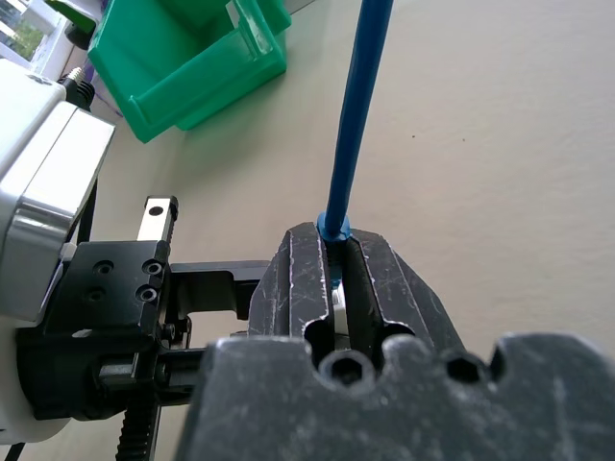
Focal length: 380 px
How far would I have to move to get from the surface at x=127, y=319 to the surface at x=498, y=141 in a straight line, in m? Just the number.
0.151
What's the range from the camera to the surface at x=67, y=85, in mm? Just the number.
116
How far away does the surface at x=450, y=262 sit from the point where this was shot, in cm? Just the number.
14.2
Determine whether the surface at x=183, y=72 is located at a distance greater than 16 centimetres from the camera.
Yes.
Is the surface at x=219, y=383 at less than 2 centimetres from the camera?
No.
